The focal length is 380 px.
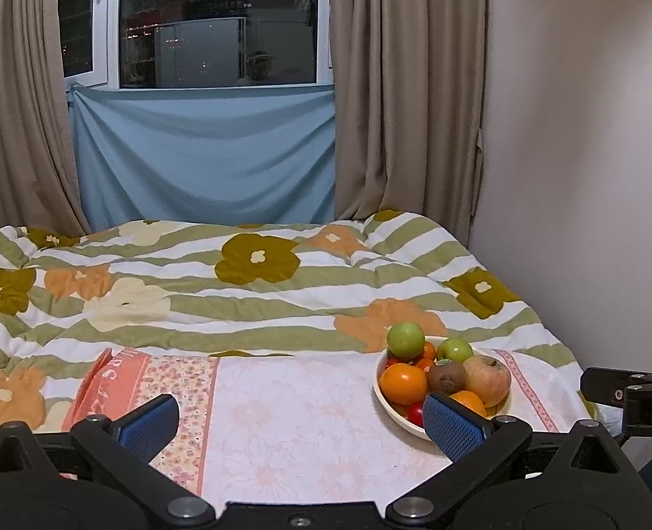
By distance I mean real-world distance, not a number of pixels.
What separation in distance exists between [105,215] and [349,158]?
42.97 inches

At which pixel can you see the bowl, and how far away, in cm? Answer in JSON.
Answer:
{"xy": [505, 406], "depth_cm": 43.7}

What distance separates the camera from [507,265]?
1.40m

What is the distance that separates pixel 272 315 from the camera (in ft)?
3.08

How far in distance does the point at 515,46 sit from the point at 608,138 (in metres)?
0.57

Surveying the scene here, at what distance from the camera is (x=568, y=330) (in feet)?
3.48

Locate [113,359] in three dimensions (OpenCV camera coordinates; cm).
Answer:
(-31.5, 13.4, 49.5)

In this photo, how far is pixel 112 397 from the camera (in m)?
0.43

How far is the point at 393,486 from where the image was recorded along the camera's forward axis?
35.5 centimetres

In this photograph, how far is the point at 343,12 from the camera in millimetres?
1185

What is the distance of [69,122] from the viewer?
1.24m

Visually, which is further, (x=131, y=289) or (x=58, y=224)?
(x=58, y=224)

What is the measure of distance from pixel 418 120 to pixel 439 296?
73.4 cm

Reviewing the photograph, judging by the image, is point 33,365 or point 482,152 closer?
point 33,365

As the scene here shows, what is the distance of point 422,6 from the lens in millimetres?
1184

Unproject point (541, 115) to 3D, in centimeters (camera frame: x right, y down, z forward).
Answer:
(74.9, -53.7, 111.0)

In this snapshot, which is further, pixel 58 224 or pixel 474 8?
pixel 58 224

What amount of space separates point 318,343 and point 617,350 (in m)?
0.86
